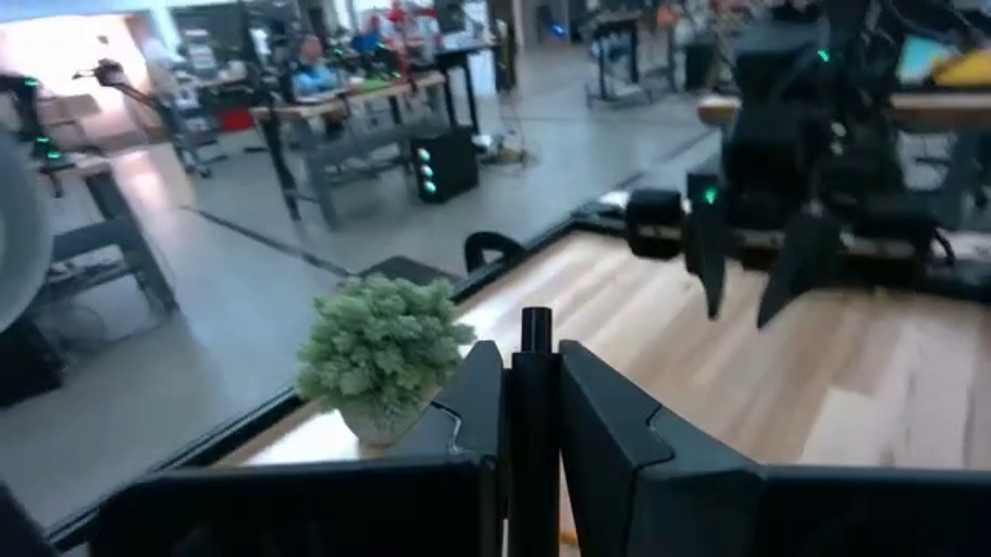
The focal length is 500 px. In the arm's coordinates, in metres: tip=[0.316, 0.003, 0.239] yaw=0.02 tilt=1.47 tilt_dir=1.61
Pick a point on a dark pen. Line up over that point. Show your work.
Dark pen: pixel (533, 418)
Going straight down, the gripper lands at: (545, 369)
Gap right in the image ~ -0.003 m
Gap up in the image ~ -0.015 m
Image right, in the arm's axes = (cos(yaw), sin(yaw)) = (cos(0.02), sin(0.02)) = (1.000, 0.020)
Image up, in the arm's axes = (-sin(yaw), cos(yaw)) = (-0.020, 1.000)
Move = gap right * image right + gap up * image up = -0.003 * (1.000, 0.020) + (-0.015) * (-0.020, 1.000) = (-0.003, -0.015) m
Goal = tip + move = (0.316, 0.003) + (-0.003, -0.015) = (0.313, -0.012) m
Distance to move = sqrt((-0.003)**2 + (-0.015)**2) = 0.015 m
Lined up before moving (within 0.02 m)? 0.015 < 0.02, so yes
